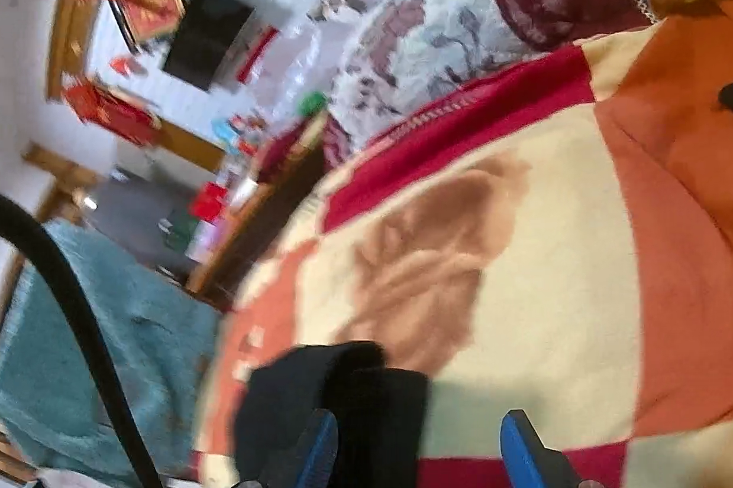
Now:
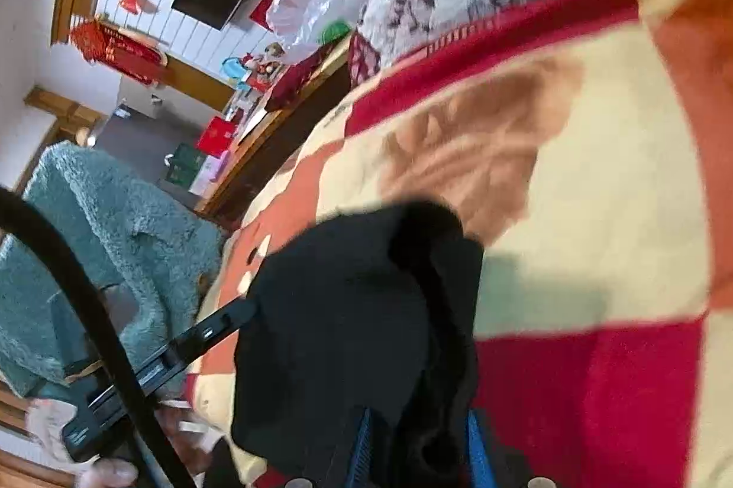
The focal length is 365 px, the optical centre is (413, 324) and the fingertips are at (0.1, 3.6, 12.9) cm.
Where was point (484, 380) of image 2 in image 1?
out of view
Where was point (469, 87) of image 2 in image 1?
[424, 192]
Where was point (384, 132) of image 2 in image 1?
[350, 239]
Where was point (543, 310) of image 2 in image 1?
[480, 438]
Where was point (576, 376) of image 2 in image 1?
out of view
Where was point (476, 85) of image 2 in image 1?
[431, 191]
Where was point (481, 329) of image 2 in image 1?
[424, 454]
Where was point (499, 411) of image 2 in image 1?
out of view
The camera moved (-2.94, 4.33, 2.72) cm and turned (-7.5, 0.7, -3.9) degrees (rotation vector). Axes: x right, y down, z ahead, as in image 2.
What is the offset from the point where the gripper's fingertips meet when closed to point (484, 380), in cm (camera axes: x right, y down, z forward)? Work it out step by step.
Same point in image 1: out of view, so can't triangulate
Estimated depth ≈ 16.7 cm
Right of the camera = (x - centre x) · depth / focal length = (484 - 413) · 16.7 / 365 = 3.2 cm
Down from the camera = (y - centre y) · depth / focal length = (380 - 324) · 16.7 / 365 = 2.6 cm
From the fingertips = (right, down, depth) - fingertips = (3.2, 2.6, 16.7) - (0.1, 3.6, 12.9) = (3.1, -1.0, 3.8) cm
If I closed now, would that point be between the fingertips? no
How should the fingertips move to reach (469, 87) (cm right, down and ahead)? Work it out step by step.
Same point in image 1: (424, 192)
Lens distortion: too large to triangulate
Estimated depth ≈ 22.8 cm
Right of the camera ≈ 4.2 cm
Down from the camera ≈ -17.8 cm
From the fingertips = (right, down, depth) - fingertips = (4.2, -17.8, 22.8) - (0.1, 3.6, 12.9) = (4.1, -21.4, 9.9) cm
If I closed now, would that point be between the fingertips? no
